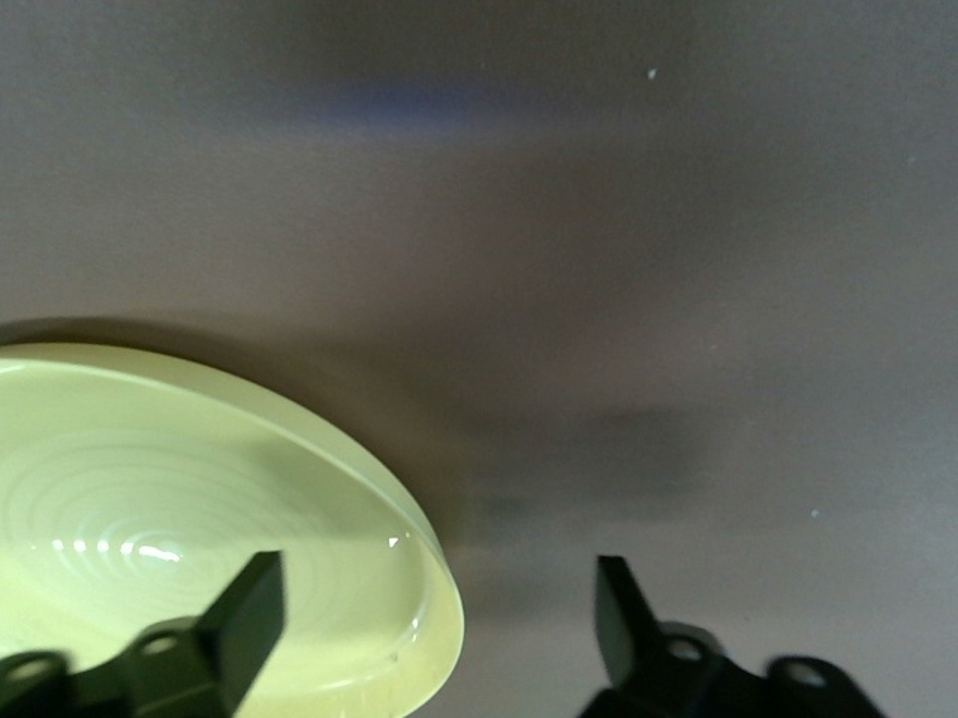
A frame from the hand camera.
Gripper needs to face the yellow plate located at (181,510). What's the shift across and up/down?
=> 7.6 centimeters to the left, 1.6 centimeters up
